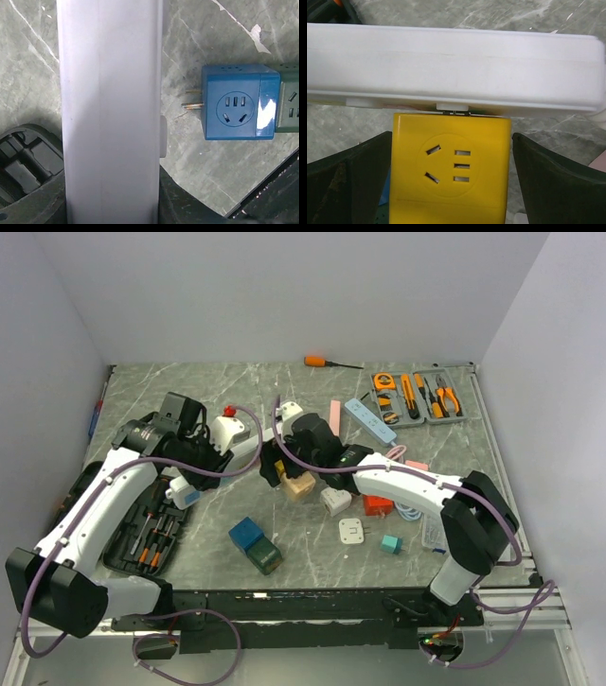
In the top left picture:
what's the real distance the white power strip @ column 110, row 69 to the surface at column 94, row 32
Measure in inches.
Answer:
0.4
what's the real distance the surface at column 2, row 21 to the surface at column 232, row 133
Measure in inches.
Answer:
9.5
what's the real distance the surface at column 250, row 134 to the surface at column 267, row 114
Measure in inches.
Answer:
0.9
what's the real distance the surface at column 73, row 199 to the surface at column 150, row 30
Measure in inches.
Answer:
2.1
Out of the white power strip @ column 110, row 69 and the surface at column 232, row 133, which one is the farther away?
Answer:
surface at column 232, row 133
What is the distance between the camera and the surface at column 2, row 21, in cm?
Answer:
27.9
